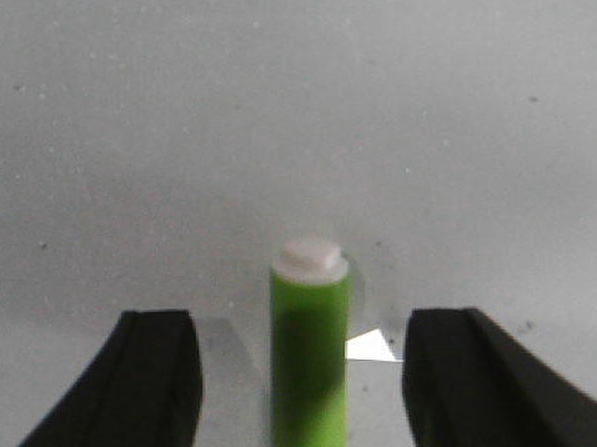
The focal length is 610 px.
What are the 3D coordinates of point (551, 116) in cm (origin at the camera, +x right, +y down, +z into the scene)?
(5.0, -2.1, 12.3)

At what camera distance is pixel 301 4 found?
0.116 m

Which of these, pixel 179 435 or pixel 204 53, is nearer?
pixel 179 435

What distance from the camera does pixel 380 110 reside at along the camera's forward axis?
0.399 feet

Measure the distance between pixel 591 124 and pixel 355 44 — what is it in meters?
0.050

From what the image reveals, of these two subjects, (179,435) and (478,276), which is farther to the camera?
(478,276)

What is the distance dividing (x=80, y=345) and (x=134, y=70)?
0.059 metres

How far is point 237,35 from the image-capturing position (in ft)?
0.384

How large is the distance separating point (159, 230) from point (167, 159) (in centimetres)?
1.5

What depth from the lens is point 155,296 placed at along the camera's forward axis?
130 millimetres

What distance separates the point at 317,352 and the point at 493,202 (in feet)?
0.154

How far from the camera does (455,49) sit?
4.69 inches

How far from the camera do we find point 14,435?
138 millimetres

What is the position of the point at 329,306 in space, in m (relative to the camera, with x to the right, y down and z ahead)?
(0.006, 0.016, 0.119)

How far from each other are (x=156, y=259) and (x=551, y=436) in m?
0.080

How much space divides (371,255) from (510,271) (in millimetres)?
29

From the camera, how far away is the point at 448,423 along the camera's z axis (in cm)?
8.8

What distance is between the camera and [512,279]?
131 mm

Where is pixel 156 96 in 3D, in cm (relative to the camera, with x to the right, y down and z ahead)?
(-2.8, -2.5, 11.9)

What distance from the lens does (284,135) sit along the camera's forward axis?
0.401ft

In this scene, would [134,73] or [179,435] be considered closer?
[179,435]
